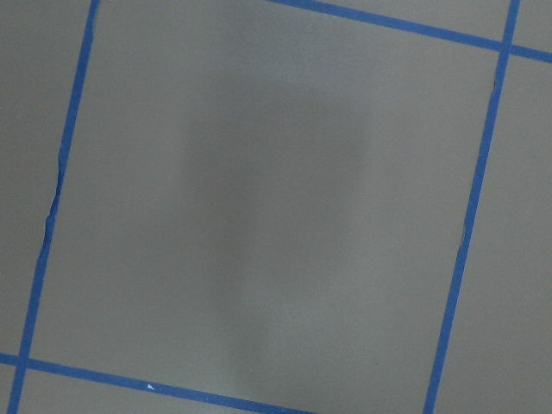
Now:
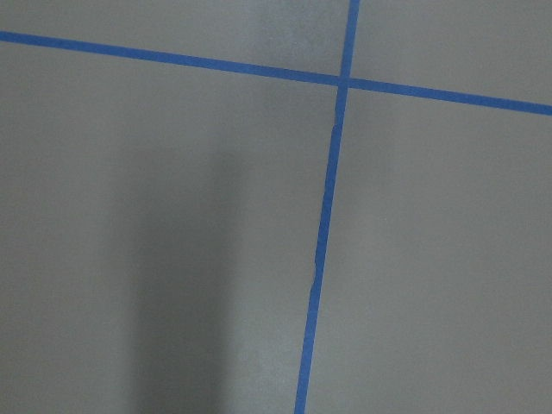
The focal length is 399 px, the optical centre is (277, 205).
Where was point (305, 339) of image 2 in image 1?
[448, 297]
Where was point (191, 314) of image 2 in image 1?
[341, 267]
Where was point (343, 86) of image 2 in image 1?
[504, 52]
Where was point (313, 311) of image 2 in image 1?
[458, 271]
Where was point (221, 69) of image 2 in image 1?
[384, 25]
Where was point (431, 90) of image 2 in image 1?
out of view
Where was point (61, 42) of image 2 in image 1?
out of view
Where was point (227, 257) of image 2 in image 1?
[379, 214]
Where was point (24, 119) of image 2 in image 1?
[184, 62]
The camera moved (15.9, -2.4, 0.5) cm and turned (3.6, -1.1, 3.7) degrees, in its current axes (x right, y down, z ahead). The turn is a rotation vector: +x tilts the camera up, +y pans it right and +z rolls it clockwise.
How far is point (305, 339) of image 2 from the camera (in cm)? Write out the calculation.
Match in image 1: (448, 297)
Lens distortion: small
With the camera's turn undone = (448, 297) rotated by (-3.6, 1.1, -3.7) degrees = (467, 313)
Disparity in x = 467 - 305 = 162 px
Pixels from centre = 467 - 277 = 190 px
Depth = (focal length * move right - pixels from centre * move ahead) / disparity = (399 * 15.9 - 190 * 0.5) / 162 = (6344.1 - 95) / 162 = 6249.1 / 162 = 38.6 cm
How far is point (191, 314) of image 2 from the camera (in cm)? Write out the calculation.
Match in image 1: (341, 267)
Lens distortion: small
With the camera's turn undone = (341, 267) rotated by (-3.6, 1.1, -3.7) degrees = (354, 289)
Disparity in x = 354 - 191 = 163 px
Pixels from centre = 354 - 277 = 77 px
Depth = (focal length * move right - pixels from centre * move ahead) / disparity = (399 * 15.9 - 77 * 0.5) / 163 = (6344.1 - 38.5) / 163 = 6305.6 / 163 = 38.7 cm
